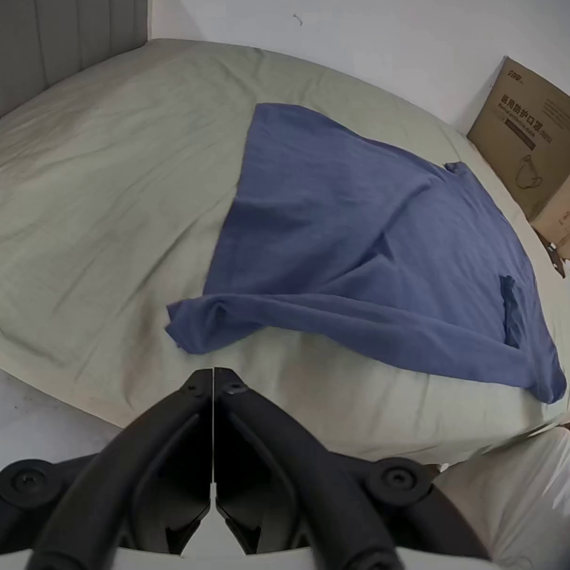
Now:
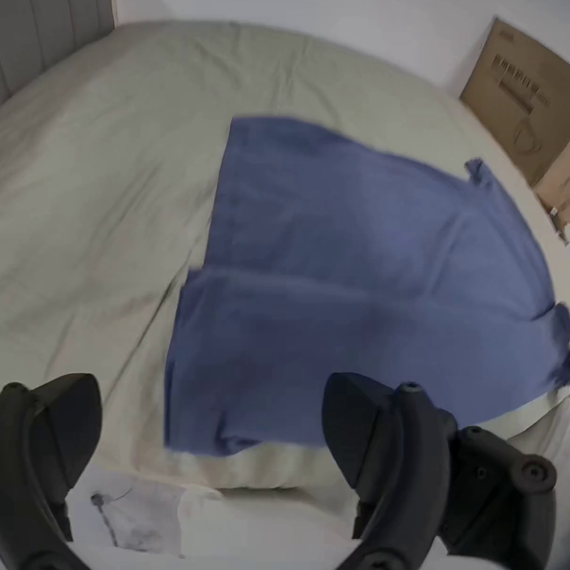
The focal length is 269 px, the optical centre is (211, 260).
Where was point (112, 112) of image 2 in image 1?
[142, 112]
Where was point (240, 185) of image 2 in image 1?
[246, 179]
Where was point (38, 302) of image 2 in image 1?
[61, 246]
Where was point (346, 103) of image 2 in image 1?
[350, 127]
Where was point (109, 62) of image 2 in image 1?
[141, 71]
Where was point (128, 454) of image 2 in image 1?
[120, 381]
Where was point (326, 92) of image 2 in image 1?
[333, 116]
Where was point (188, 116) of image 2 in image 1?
[208, 122]
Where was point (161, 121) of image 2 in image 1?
[185, 123]
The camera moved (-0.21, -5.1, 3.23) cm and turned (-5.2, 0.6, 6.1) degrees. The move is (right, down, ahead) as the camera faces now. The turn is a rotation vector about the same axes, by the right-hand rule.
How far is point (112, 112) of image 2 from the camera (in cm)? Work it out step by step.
Match in image 1: (142, 112)
Lens distortion: too large to triangulate
Depth by eye ≈ 33.0 cm
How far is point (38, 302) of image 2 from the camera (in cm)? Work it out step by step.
Match in image 1: (61, 246)
Lens distortion: too large to triangulate
Depth by eye ≈ 18.5 cm
